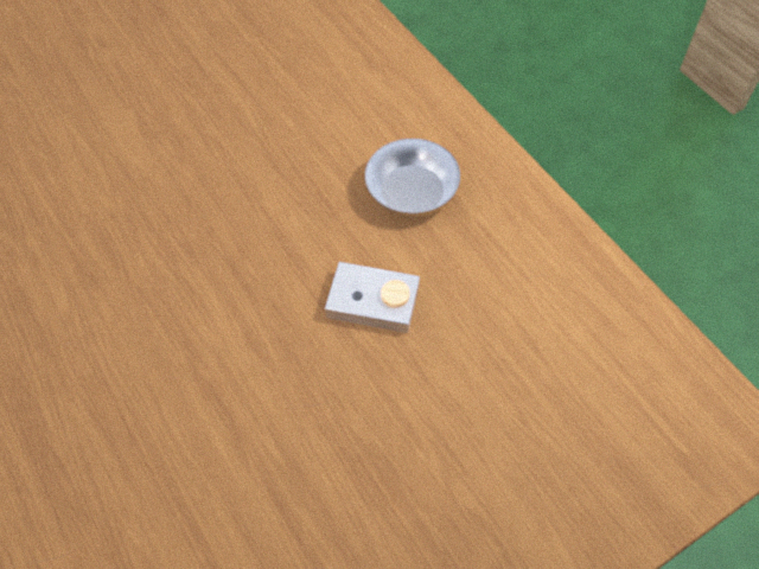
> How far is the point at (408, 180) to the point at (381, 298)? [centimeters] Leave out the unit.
17
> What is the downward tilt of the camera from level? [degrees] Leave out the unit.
58
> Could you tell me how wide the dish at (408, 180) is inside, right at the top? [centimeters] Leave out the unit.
10
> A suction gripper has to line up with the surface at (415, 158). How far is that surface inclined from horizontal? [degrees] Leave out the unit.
51
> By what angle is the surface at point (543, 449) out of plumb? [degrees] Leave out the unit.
90
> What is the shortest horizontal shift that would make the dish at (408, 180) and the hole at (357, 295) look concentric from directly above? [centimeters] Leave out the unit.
17
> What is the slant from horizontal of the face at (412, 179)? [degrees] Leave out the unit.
0
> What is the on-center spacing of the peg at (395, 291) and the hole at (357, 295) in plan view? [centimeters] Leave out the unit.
4
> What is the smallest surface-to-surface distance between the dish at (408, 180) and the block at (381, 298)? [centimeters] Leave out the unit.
7
